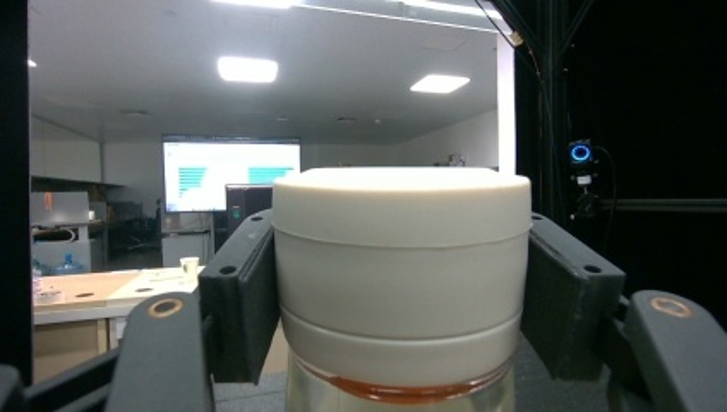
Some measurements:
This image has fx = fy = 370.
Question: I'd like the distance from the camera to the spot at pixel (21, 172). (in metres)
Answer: 1.00

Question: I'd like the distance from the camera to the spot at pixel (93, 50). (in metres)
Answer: 2.89

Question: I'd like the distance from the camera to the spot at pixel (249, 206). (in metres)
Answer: 1.57

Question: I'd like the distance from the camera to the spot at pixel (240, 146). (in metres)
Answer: 3.57

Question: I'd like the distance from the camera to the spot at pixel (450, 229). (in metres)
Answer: 0.07

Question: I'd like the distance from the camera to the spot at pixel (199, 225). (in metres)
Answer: 3.72

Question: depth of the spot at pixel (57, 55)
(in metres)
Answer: 2.95

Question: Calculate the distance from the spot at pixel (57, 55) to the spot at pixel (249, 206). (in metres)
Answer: 2.68

